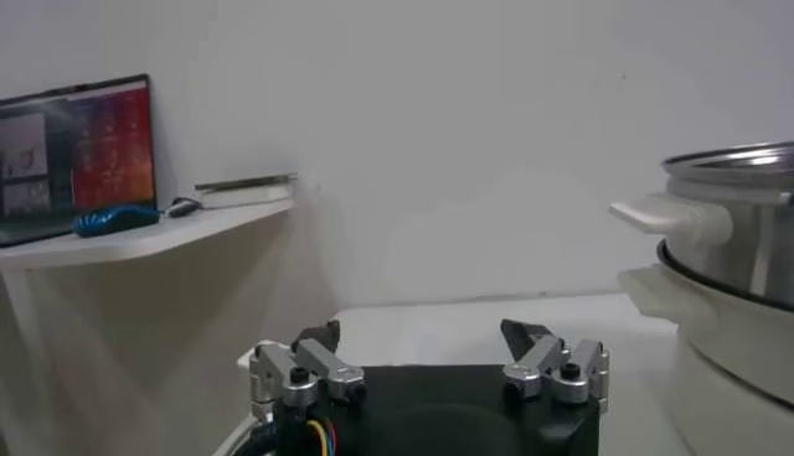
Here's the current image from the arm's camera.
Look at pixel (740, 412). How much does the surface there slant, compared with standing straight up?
approximately 7°
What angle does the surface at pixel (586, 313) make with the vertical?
approximately 90°
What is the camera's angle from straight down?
approximately 79°
